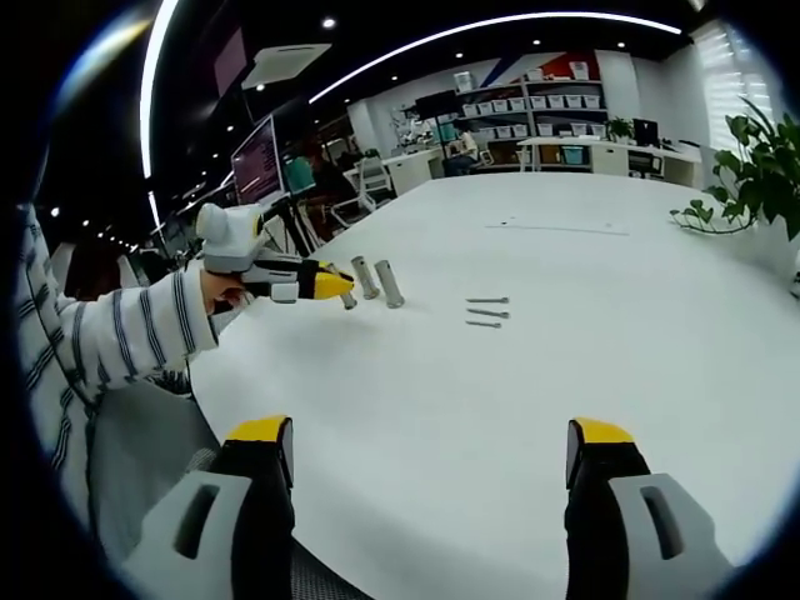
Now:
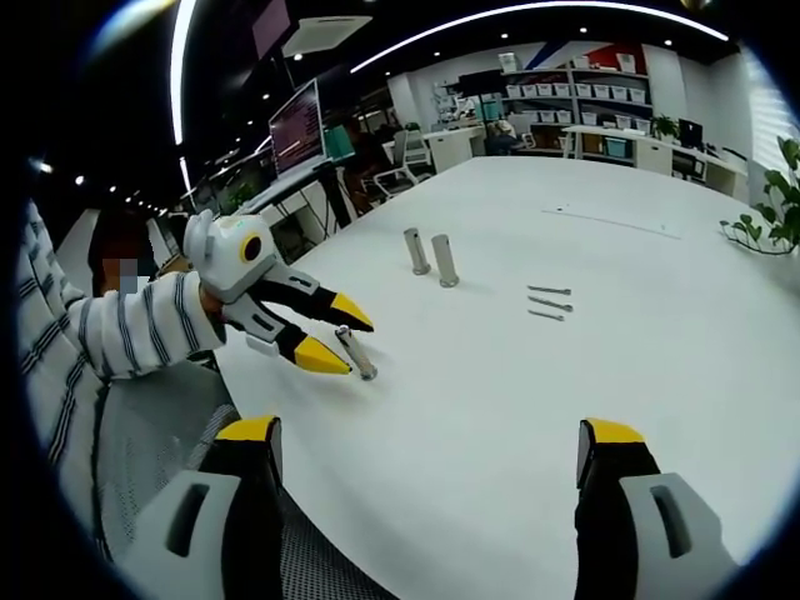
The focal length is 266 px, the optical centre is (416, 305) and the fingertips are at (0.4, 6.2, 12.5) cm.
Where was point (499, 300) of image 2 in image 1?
[440, 315]
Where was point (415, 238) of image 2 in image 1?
[362, 265]
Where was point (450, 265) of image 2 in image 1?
[394, 288]
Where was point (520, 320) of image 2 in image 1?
[458, 332]
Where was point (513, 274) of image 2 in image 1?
[453, 290]
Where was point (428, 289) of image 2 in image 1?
[377, 312]
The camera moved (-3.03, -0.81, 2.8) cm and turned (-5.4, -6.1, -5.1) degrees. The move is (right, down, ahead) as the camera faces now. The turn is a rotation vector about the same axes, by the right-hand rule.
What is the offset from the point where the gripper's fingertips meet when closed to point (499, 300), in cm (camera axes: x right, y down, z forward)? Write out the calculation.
Same point in image 1: (440, 315)
Lens distortion: too large to triangulate
Depth ≈ 29.2 cm
Right of the camera ≈ 9.4 cm
Down from the camera ≈ -0.6 cm
Offset = (right, down, depth) − fingertips = (9.4, -0.6, 29.2) − (0.4, 6.2, 12.5) = (9.0, -6.8, 16.7) cm
Between the fingers? no
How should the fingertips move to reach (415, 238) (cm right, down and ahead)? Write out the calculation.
Same point in image 1: (362, 265)
Lens distortion: too large to triangulate
Depth ≈ 34.4 cm
Right of the camera ≈ -0.1 cm
Down from the camera ≈ -9.0 cm
Offset = (right, down, depth) − fingertips = (-0.1, -9.0, 34.4) − (0.4, 6.2, 12.5) = (-0.5, -15.2, 21.9) cm
Between the fingers? no
